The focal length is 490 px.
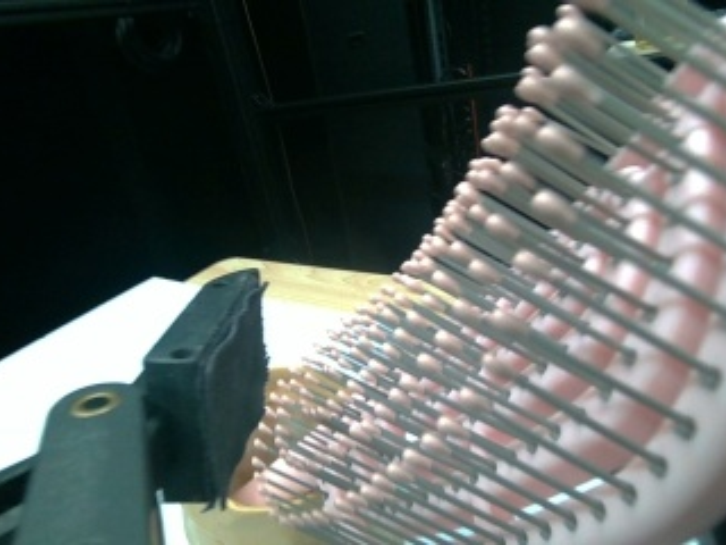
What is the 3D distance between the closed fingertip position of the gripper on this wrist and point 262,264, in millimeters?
471

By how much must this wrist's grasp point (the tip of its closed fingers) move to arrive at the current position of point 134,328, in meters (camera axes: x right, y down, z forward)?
(-0.210, 0.041, 0.321)

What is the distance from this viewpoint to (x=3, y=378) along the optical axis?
39.3 centimetres

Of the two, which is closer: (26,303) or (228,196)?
(26,303)

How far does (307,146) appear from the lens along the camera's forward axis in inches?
53.94

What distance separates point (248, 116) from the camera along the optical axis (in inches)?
49.78

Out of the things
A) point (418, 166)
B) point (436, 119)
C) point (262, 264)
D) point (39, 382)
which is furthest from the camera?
point (436, 119)

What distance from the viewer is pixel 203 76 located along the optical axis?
1.276 meters

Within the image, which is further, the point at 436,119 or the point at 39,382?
the point at 436,119

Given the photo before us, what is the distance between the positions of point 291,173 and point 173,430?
1359 millimetres

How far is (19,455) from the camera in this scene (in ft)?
0.994

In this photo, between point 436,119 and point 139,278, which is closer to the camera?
point 139,278

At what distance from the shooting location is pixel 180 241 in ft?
4.232

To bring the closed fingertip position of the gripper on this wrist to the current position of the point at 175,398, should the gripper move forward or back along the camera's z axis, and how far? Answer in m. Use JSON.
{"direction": "back", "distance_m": 0.035}

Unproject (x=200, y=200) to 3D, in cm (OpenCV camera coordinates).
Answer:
(-43.5, -19.2, 131.7)

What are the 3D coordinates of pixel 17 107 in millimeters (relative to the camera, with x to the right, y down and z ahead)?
(-681, -324, 956)

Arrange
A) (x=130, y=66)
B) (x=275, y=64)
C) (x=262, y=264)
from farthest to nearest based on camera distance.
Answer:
(x=275, y=64) → (x=130, y=66) → (x=262, y=264)

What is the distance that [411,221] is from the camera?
58.86 inches

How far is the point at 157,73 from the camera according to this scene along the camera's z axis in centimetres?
118.4

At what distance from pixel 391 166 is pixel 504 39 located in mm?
562

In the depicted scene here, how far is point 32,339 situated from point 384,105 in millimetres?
902

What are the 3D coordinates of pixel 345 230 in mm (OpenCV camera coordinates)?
(-51, -127, 1490)

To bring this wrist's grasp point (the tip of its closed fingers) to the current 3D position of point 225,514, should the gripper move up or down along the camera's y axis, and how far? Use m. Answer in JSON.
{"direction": "down", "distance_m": 0.059}

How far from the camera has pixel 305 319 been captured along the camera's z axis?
0.399m

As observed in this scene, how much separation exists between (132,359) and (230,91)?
1014 millimetres

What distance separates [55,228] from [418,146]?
935mm

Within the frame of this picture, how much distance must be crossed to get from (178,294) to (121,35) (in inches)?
35.88
